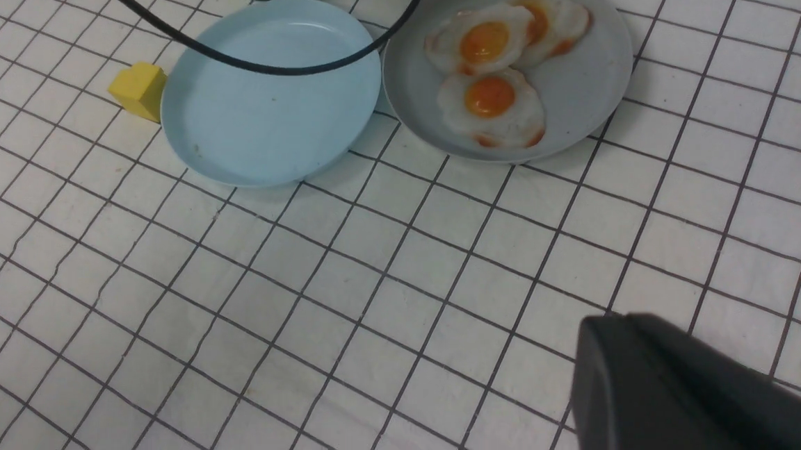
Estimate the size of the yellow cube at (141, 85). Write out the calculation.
Real span ~ 4.4 cm
Edge pixels: (131, 112), (149, 64)
Apparent span = sqrt((149 - 131)**2 + (112 - 64)**2) = 51 px
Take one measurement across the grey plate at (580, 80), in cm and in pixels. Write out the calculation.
Real span ~ 18.7 cm
Edge pixels: (383, 64), (631, 64)
Apparent span = 631 - 383 = 248 px
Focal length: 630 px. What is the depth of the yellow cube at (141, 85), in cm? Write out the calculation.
Depth = focal length * real span / apparent span = 630 * 4.4 / 51 = 54.4 cm
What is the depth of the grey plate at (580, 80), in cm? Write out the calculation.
Depth = focal length * real span / apparent span = 630 * 18.7 / 248 = 47.5 cm
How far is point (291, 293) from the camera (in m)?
0.457
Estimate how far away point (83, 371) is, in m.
0.464
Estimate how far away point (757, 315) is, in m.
0.389
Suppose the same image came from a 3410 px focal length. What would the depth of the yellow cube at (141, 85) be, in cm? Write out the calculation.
Depth = focal length * real span / apparent span = 3410 * 4.4 / 51 = 294.2 cm
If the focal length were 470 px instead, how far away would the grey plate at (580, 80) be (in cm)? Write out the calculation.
Depth = focal length * real span / apparent span = 470 * 18.7 / 248 = 35.4 cm
